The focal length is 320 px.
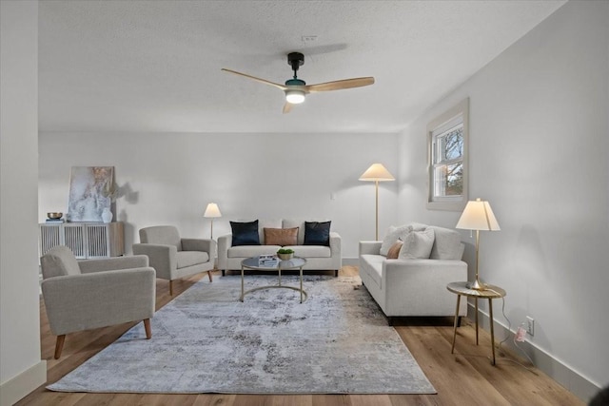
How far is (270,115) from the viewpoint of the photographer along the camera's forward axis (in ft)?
15.9

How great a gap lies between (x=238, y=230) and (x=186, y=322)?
2.33 metres

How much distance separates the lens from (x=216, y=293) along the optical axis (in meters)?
4.12

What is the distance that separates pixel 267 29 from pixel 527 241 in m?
2.51

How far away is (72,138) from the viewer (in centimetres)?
605

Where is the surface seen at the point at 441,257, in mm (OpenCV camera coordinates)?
(1381, 549, 3283)

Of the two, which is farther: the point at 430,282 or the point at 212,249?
the point at 212,249

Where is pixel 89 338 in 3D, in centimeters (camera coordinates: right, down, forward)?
(-187, 118, 282)

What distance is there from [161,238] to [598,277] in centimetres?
477

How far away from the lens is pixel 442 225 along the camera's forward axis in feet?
13.2

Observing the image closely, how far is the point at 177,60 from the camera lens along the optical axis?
2.94 metres

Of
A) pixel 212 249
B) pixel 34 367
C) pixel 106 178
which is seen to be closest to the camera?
pixel 34 367

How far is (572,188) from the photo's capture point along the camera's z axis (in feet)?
6.68

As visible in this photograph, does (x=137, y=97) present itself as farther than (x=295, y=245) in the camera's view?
No

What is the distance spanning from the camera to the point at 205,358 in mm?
2406

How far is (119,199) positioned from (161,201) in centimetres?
77

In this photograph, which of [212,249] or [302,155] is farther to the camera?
[302,155]

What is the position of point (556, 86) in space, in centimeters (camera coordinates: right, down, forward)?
(169, -79, 218)

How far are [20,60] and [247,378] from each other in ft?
8.06

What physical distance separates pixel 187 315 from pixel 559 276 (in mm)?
3190

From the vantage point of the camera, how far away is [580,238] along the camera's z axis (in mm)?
1973

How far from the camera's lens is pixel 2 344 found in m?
1.86

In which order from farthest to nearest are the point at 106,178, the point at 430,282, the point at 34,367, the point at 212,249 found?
1. the point at 106,178
2. the point at 212,249
3. the point at 430,282
4. the point at 34,367
